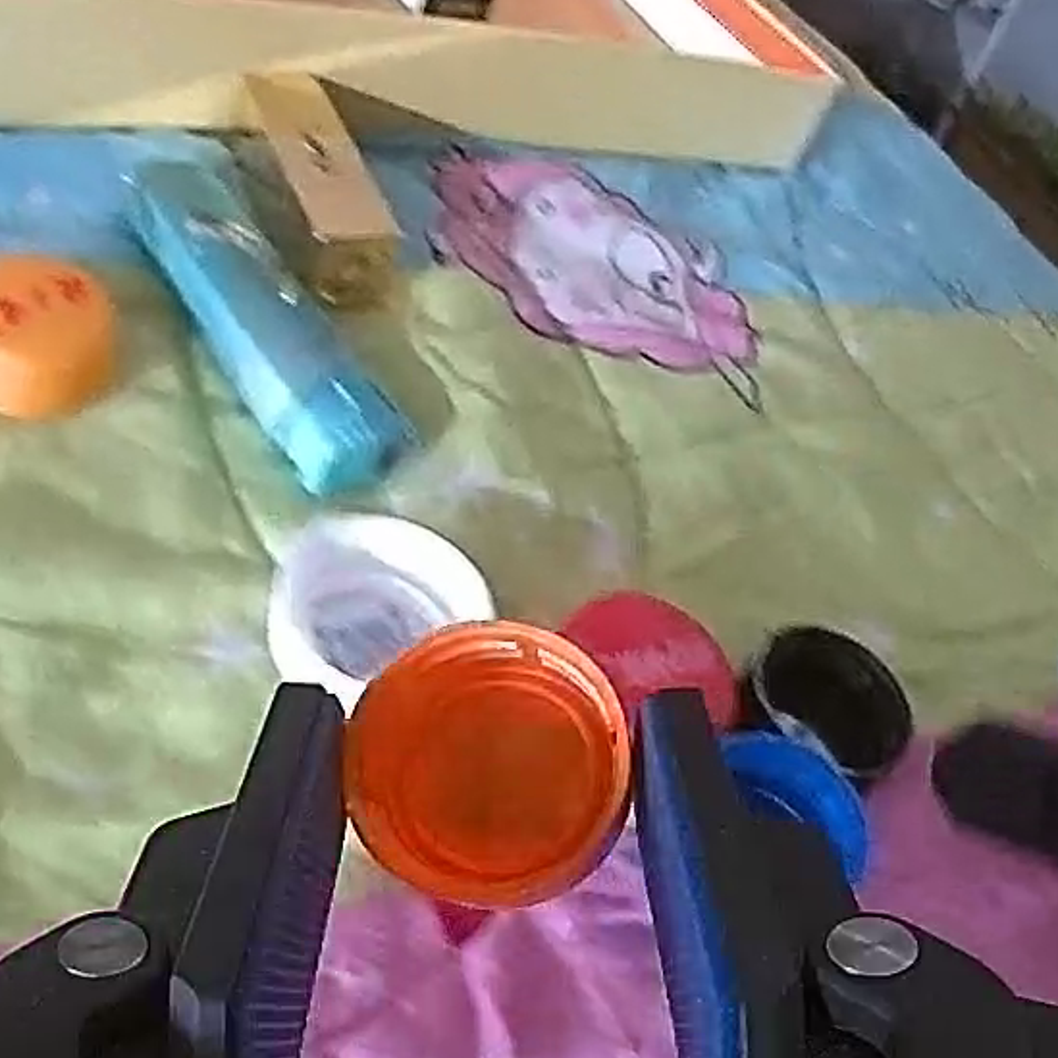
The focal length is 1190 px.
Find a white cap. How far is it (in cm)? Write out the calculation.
Position in the image: (378, 604)
Edges: (269, 643), (448, 543)
Size in pixels = √((448 − 269)² + (643 − 543)²) = 205 px
Physical size ≈ 3.1 cm
Depth = focal length × physical size / size in pixels = 1190 × 3.1 / 205 = 18.0 cm
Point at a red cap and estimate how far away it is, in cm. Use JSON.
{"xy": [677, 640], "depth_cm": 18.0}
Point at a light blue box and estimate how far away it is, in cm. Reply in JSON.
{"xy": [263, 322], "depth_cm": 20.3}
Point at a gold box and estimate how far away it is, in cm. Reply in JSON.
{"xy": [320, 189], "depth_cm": 22.9}
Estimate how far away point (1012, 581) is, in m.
0.241
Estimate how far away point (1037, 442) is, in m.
0.289
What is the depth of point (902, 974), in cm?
7.2
